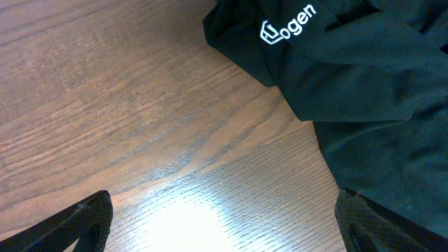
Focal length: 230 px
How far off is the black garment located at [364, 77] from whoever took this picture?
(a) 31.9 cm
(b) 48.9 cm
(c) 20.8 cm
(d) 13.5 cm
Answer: c
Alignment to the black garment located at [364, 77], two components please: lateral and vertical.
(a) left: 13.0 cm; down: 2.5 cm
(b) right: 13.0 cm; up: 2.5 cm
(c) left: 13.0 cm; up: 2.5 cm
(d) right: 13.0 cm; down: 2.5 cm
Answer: b
